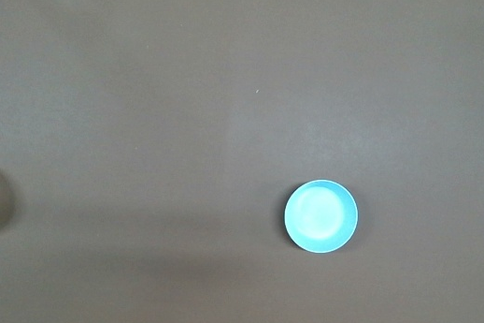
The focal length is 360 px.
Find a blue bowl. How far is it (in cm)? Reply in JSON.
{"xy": [320, 210], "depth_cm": 62.8}
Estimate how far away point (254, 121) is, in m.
0.618
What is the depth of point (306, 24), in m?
0.602
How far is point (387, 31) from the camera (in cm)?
60.6
